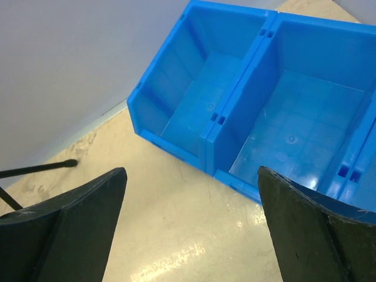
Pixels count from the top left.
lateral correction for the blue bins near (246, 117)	right
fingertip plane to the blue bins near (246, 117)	0.168 metres
